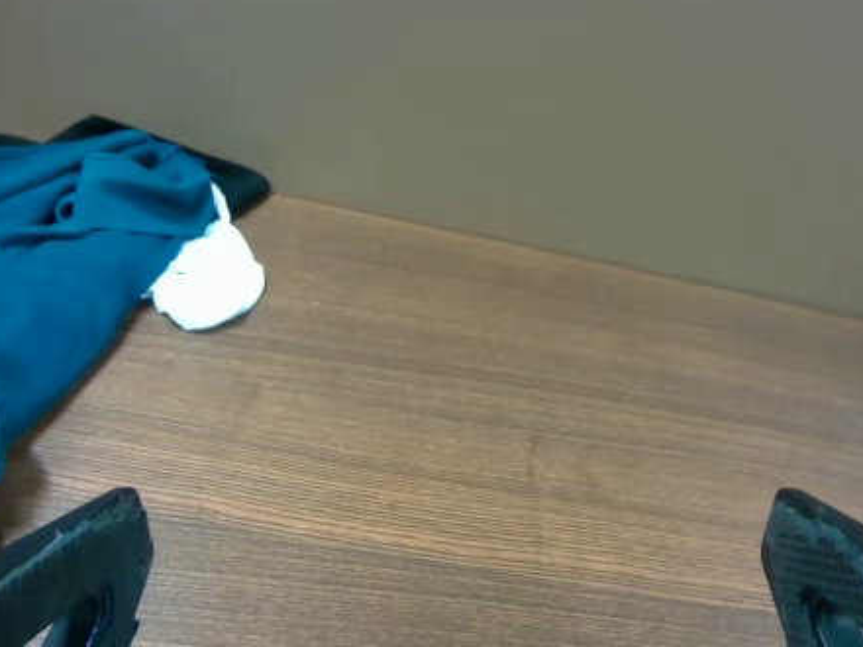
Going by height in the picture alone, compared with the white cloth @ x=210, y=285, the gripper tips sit lower.
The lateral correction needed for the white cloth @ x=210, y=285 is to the left.
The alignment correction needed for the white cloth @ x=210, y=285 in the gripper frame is 0.17 m left and 0.11 m down.
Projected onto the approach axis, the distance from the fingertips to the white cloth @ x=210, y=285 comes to 0.31 m.
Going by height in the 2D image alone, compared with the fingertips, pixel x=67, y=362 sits higher.
